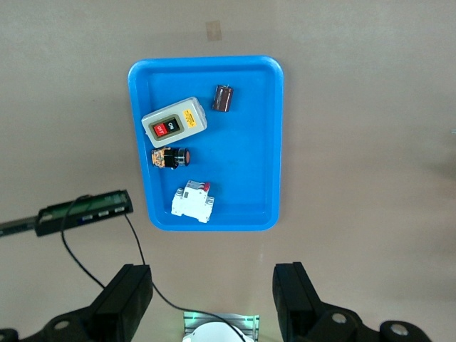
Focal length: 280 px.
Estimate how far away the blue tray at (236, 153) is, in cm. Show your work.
Physical size ≈ 32.9 cm
Edge pixels: (205, 57), (205, 230)
Size in the image = 230 − 57 = 173 px
Distance = focal length × physical size / size in the image = 280 × 32.9 / 173 = 53.2 cm
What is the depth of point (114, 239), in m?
0.628
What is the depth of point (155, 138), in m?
0.477
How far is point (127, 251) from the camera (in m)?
0.639
